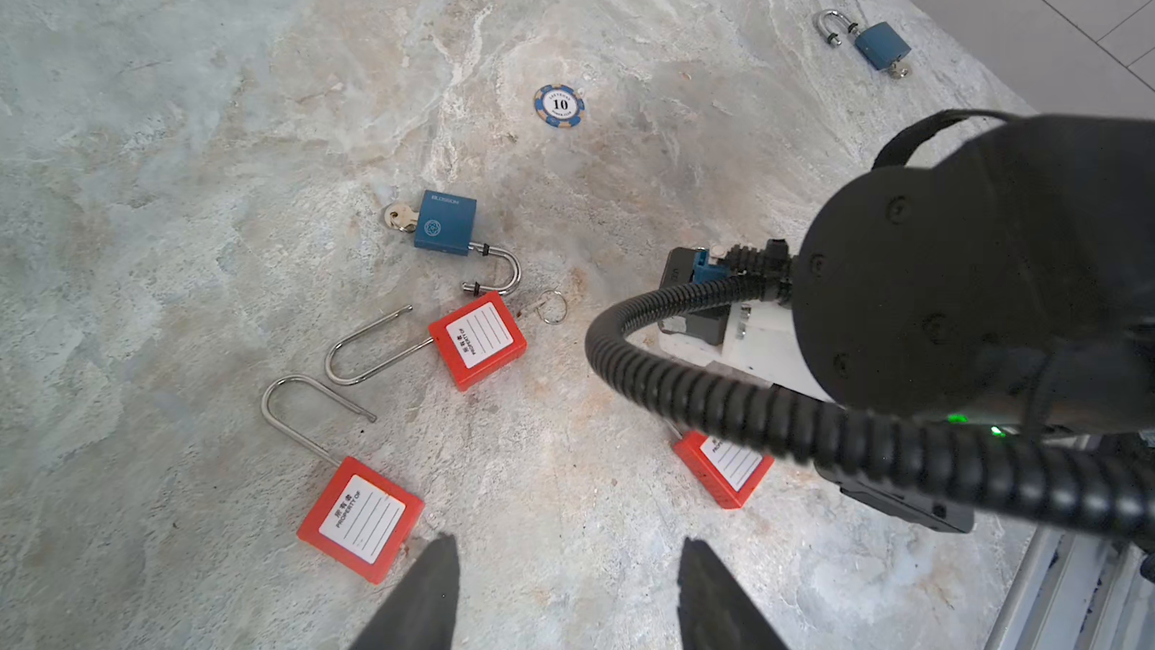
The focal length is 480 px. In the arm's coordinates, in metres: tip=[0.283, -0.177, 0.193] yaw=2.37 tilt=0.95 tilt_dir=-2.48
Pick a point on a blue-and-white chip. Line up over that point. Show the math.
Blue-and-white chip: at (559, 105)
Where the gripper would land: (494, 557)
Gap right in the picture ≈ 0.031 m
Gap up in the picture ≈ 0.297 m
Picture right, in the arm's axes = (cos(yaw), sin(yaw)) = (cos(2.37), sin(2.37)) = (-0.717, 0.697)
Picture up, in the arm's axes = (-sin(yaw), cos(yaw)) = (-0.697, -0.717)
Move = gap right × picture right + gap up × picture up = 0.031 × (-0.717, 0.697) + 0.297 × (-0.697, -0.717) = (-0.229, -0.191) m
Target = tip + move = (0.283, -0.177) + (-0.229, -0.191) = (0.054, -0.368) m
Distance to move = √((-0.229)² + (-0.191)²) = 0.298 m
Lined up before moving (within 0.02 m)? 0.298 ≥ 0.02, so no
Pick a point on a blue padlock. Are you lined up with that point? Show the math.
Blue padlock: at (444, 224)
Where the gripper would land: (494, 557)
Gap right in the picture ≈ -0.045 m
Gap up in the picture ≈ 0.177 m
Picture right, in the arm's axes = (cos(yaw), sin(yaw)) = (cos(2.37), sin(2.37)) = (-0.717, 0.697)
Picture up, in the arm's axes = (-sin(yaw), cos(yaw)) = (-0.697, -0.717)
Move = gap right × picture right + gap up × picture up = -0.045 × (-0.717, 0.697) + 0.177 × (-0.697, -0.717) = (-0.091, -0.158) m
Target = tip + move = (0.283, -0.177) + (-0.091, -0.158) = (0.192, -0.335) m
Distance to move = √((-0.091)² + (-0.158)²) = 0.182 m
Lined up (within 0.02 m)? 0.182 ≥ 0.02, so no
